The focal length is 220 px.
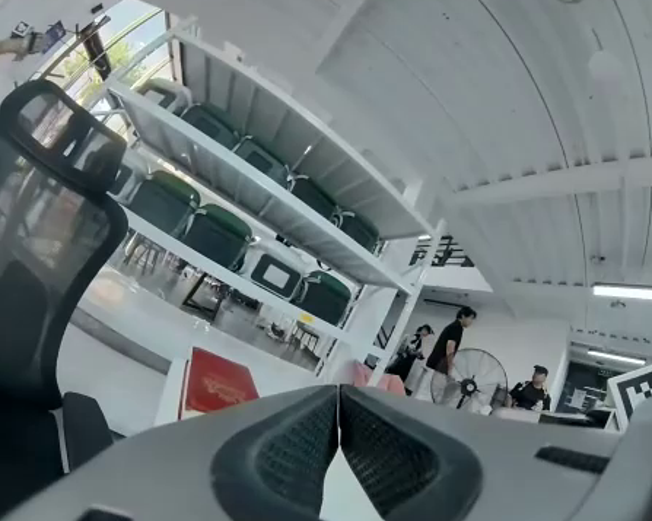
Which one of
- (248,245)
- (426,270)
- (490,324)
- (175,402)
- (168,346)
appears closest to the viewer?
(175,402)

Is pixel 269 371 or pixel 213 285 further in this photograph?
pixel 213 285

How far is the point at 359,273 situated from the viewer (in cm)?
164.2

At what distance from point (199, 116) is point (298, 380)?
1.631 metres

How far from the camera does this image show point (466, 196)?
7.298 ft

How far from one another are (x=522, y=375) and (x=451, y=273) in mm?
2592

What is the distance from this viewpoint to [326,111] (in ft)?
5.917

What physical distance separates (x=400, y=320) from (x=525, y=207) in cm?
207.8

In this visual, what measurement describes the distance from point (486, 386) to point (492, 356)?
1.059 feet

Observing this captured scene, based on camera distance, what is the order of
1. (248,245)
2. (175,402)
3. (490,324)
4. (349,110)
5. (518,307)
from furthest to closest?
(490,324), (518,307), (349,110), (248,245), (175,402)

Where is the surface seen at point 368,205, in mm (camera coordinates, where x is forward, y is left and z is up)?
(1579, -305, 408)

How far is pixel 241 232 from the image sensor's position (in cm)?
106.3

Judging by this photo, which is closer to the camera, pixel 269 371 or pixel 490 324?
pixel 269 371

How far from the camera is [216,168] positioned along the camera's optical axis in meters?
1.127

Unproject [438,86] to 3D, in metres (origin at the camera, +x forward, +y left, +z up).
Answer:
(1.448, -0.889, 1.450)

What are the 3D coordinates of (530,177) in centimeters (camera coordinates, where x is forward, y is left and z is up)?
(157.4, -191.7, 84.2)

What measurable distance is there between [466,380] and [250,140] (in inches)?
110.50

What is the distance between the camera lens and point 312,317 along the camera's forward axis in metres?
1.038

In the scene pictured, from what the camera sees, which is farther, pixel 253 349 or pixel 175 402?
pixel 253 349

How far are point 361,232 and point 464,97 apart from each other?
58.41 inches

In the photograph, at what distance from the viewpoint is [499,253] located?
2.763 meters

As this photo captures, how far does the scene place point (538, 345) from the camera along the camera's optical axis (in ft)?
9.719

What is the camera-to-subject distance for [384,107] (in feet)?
6.178
